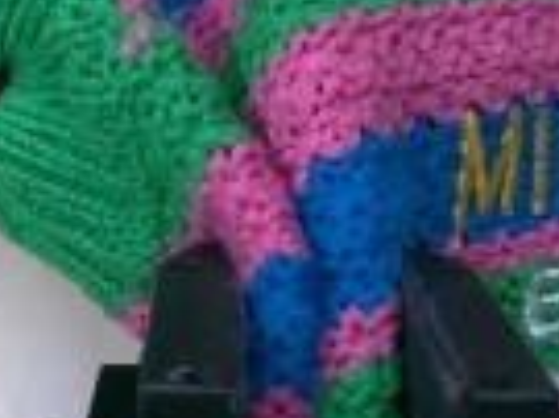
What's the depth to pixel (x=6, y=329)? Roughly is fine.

Its depth is about 21 cm.

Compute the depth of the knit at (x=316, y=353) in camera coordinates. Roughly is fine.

The camera is 9 cm from the knit at (x=316, y=353).

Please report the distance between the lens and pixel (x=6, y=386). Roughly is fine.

The depth is 21 cm.

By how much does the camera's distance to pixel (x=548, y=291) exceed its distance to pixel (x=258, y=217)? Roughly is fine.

Pixel (x=548, y=291) is 2 cm farther back.

